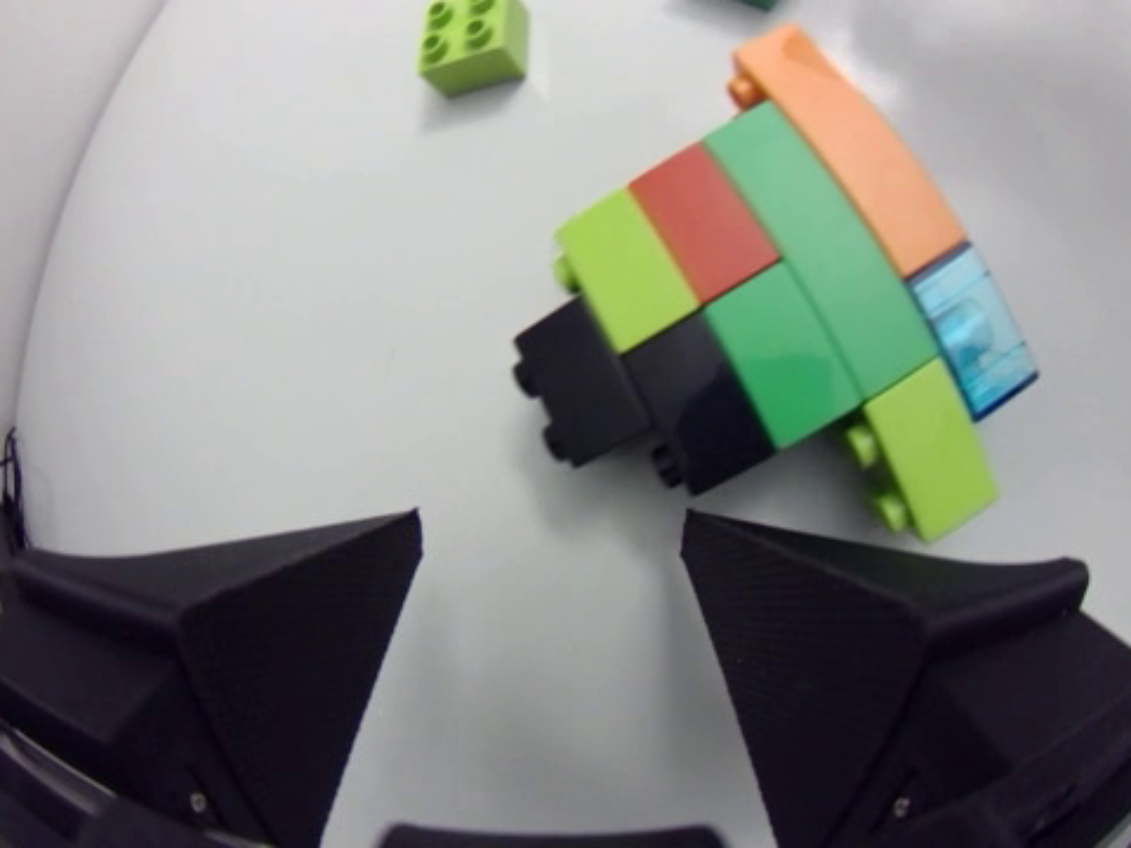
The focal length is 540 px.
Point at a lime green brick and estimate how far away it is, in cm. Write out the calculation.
Pixel: (616, 267)
Endpoints: (585, 294), (663, 245)
Apparent span = √((663 − 585)² + (294 − 245)²) = 92 px
True span ≈ 1.9 cm
Depth = focal length × true span / apparent span = 540 × 1.9 / 92 = 11.2 cm
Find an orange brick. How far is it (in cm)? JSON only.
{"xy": [785, 71], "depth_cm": 9.4}
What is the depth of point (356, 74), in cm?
18.6
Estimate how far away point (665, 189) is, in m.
0.10
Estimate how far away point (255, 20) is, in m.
0.23
